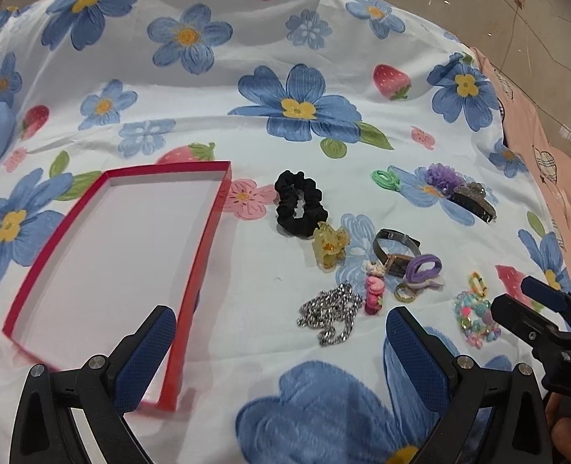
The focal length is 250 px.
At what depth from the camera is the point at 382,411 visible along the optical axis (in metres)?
0.130

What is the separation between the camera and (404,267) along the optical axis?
9.43 inches

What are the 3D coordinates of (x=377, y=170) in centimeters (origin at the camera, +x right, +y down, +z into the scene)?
(14.7, -9.9, 37.7)

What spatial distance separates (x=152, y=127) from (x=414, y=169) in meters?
0.494

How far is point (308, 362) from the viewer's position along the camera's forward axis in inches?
6.23

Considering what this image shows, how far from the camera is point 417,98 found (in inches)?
21.81

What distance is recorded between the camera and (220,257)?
0.783 feet

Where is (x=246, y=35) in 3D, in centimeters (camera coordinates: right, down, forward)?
(-8.4, -43.2, 42.4)

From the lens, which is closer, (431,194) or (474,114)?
(431,194)

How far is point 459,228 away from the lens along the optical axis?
0.300 metres

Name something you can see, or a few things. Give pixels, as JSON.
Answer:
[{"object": "red tray", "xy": [195, 250]}]

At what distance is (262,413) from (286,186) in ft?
0.777

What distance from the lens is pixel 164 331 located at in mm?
91

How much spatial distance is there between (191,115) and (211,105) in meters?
0.056

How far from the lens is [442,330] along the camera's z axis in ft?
0.630

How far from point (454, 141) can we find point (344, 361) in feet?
2.148

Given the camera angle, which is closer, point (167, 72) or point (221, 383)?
point (221, 383)

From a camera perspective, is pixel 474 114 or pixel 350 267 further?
pixel 474 114
